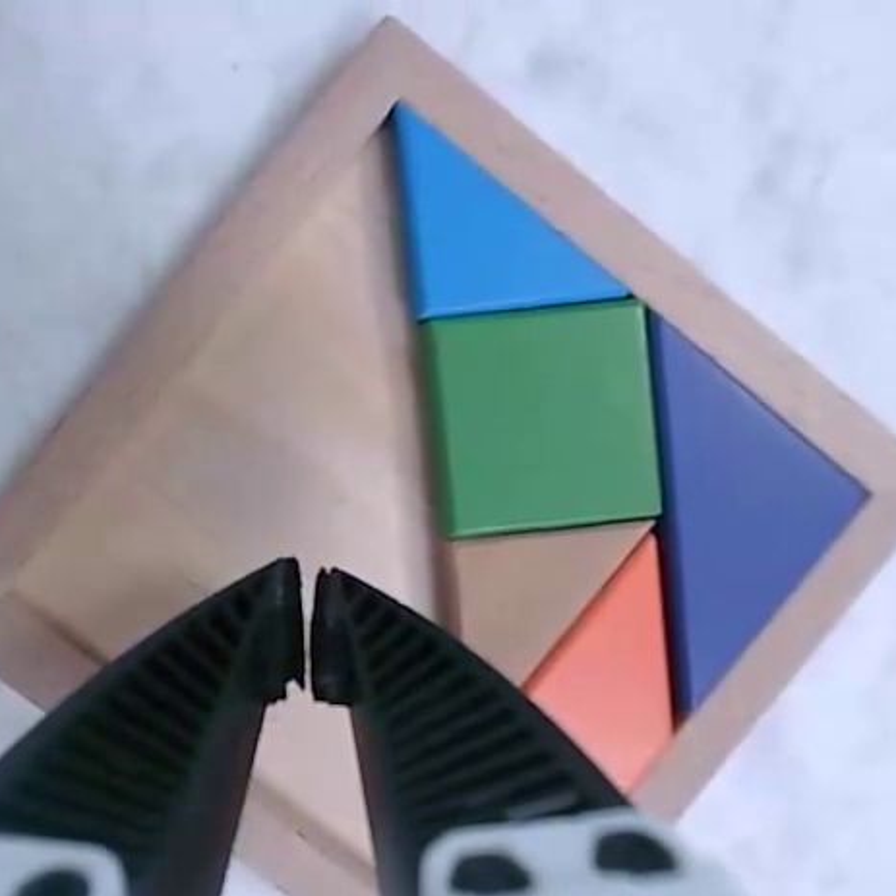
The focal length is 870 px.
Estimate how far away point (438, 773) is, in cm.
8.7
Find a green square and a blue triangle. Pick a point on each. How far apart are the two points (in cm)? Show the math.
Green square: pixel (540, 391), depth ≈ 13.9 cm
Blue triangle: pixel (759, 504), depth ≈ 14.2 cm
Difference in the image plane ≈ 4.0 cm
Depth difference = 14.2 - 13.9 = 0.3 cm
Total distance = sqrt(difference in the image plane^2 + depth difference^2) = sqrt(4.0^2 + 0.3^2) = 4.0 cm
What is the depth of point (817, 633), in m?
0.144
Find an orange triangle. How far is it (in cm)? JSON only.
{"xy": [604, 687], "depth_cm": 14.2}
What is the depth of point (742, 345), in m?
0.142
